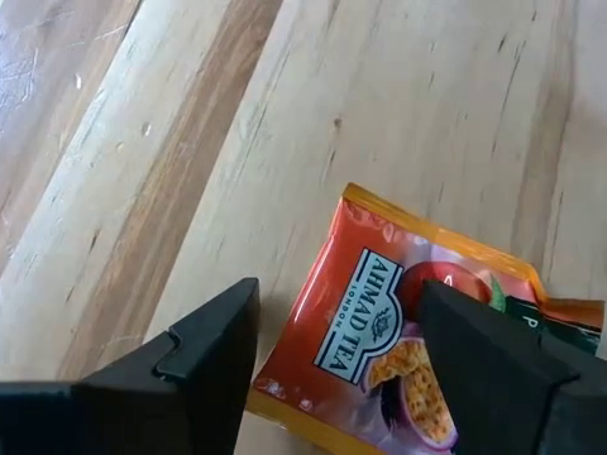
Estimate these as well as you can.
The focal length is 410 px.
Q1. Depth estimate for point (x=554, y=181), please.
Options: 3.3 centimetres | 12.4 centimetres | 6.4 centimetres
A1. 12.4 centimetres

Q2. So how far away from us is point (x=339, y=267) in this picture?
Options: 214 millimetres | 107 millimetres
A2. 107 millimetres

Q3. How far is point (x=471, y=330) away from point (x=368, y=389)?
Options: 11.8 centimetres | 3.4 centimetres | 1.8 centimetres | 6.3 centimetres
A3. 3.4 centimetres

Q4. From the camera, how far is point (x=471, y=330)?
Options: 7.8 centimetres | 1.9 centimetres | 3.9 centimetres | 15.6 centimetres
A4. 7.8 centimetres

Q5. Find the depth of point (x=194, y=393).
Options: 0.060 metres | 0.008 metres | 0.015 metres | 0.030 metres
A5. 0.060 metres

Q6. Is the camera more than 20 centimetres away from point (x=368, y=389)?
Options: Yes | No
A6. No

